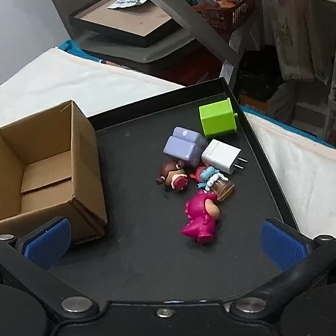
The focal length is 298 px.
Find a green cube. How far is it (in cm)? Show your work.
Pixel: (218, 117)
Opposite edges: (200, 122), (236, 114)
Apparent size = √((236 - 200)² + (122 - 114)²) = 37 px
Actual size ≈ 5.2 cm
Distance = focal length × actual size / apparent size = 298 × 5.2 / 37 = 41.9 cm
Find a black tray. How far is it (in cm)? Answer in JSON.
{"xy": [141, 267], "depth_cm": 33.4}
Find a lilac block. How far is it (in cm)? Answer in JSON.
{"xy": [183, 146], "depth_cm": 39.5}
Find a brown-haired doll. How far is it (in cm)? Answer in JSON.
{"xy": [173, 177], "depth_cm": 38.7}
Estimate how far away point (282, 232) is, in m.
0.10
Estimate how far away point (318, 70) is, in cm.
64.4
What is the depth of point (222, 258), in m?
0.32
